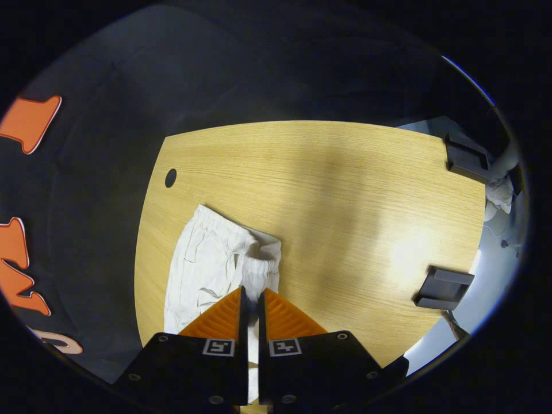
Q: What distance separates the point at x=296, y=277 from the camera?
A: About 9.1 inches.
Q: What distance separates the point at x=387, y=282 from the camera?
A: About 6.9 inches.
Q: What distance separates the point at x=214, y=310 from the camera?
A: About 3.7 inches.
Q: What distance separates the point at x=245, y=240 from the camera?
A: About 10.2 inches.
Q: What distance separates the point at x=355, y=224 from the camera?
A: About 8.3 inches.
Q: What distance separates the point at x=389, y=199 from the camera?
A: About 7.7 inches.
